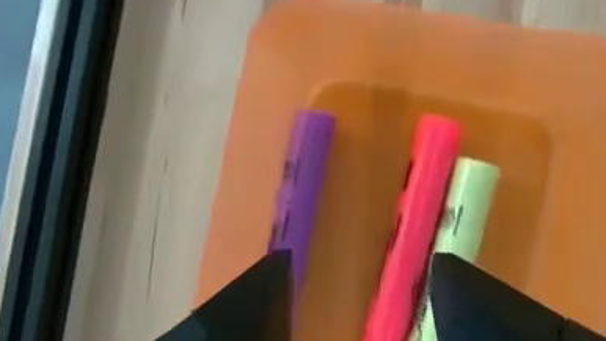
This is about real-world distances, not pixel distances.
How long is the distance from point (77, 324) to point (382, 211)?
150 millimetres

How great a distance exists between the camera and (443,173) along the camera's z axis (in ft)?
0.648

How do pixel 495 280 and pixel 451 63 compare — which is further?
pixel 451 63

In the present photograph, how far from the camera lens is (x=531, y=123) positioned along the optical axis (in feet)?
0.692

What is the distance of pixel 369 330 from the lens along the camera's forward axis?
0.199 m

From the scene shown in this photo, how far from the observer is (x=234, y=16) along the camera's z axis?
0.795 ft

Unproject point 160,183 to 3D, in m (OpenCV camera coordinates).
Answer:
(-0.066, 0.006, 0.239)

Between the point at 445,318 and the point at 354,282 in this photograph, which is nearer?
the point at 445,318

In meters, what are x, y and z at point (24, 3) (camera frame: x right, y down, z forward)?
(-0.571, -0.341, 1.077)

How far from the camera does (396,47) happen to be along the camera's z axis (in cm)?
20.8

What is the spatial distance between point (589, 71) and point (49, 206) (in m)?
0.227

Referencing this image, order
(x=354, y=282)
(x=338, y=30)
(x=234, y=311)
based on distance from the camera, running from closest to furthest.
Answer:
(x=234, y=311) < (x=338, y=30) < (x=354, y=282)

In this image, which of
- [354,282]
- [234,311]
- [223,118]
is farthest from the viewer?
[223,118]

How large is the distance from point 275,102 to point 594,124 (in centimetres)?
13.6

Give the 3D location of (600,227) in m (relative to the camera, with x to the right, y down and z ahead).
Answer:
(0.122, 0.023, 0.201)

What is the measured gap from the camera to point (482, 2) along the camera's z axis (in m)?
0.222

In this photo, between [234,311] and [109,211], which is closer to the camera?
[234,311]

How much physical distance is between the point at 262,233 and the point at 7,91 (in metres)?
1.027

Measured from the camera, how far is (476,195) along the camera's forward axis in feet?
0.630

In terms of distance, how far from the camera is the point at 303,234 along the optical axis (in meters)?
0.209

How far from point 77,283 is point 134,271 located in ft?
0.094

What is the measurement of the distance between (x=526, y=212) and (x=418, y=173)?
0.051 meters

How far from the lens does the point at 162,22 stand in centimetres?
24.8
